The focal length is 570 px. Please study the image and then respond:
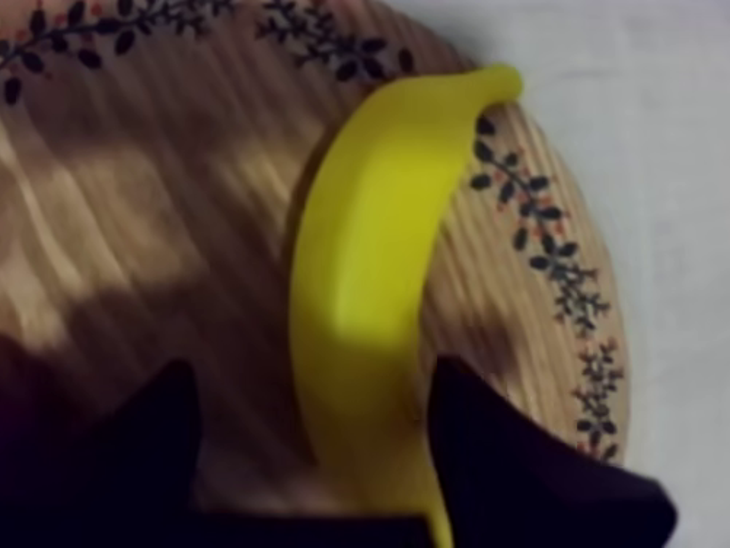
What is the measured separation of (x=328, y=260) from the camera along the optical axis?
0.418 ft

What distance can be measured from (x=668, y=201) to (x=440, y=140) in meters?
0.130

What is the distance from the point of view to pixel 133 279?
141 millimetres

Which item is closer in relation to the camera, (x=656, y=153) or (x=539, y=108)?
(x=539, y=108)

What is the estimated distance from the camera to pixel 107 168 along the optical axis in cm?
13.5

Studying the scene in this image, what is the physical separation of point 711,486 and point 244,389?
244mm

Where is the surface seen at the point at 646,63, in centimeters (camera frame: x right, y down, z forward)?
(11.4, -8.5, 19.7)

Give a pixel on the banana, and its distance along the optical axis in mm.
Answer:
(372,292), 125 mm

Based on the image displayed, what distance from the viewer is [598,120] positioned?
18.9 centimetres

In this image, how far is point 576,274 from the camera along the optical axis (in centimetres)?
17.9

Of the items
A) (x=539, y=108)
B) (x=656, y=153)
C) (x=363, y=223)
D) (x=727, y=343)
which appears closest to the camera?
(x=363, y=223)

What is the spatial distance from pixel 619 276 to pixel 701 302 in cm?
5.8

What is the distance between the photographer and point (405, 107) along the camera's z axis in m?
0.132

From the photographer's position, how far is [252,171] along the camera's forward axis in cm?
14.9

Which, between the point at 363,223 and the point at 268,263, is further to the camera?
the point at 268,263

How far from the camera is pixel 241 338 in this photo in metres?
0.152

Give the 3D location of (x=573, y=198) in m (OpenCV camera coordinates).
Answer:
(0.068, -0.025, 0.176)
